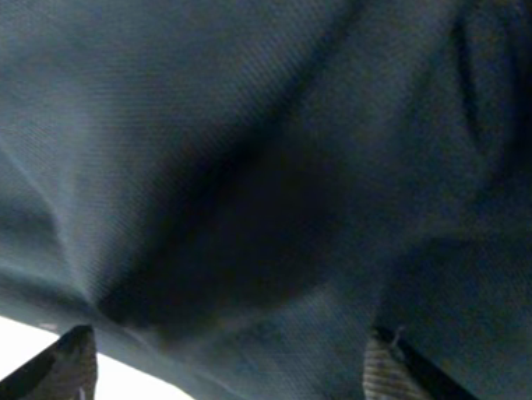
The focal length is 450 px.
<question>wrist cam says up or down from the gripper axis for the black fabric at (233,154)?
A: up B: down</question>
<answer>A</answer>
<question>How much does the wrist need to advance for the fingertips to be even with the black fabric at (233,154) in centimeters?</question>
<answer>0.7 centimetres</answer>
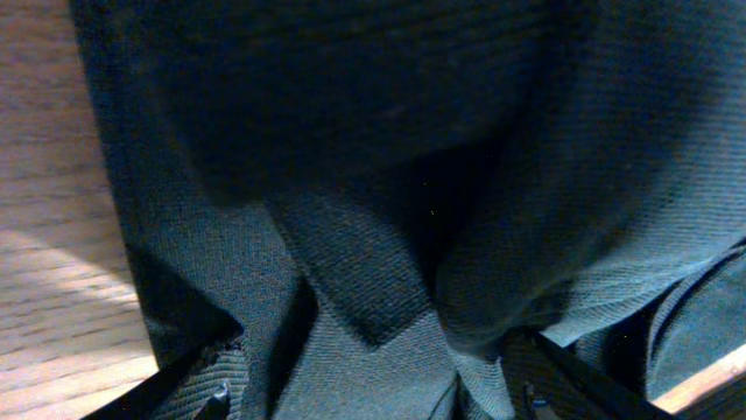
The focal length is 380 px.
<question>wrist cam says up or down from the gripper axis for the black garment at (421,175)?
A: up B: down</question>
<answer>A</answer>
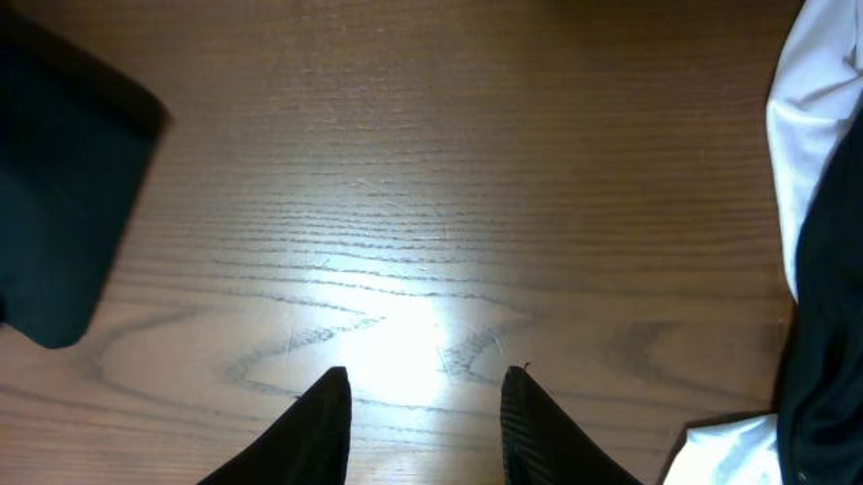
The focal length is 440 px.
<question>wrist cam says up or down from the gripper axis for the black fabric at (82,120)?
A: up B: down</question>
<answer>A</answer>
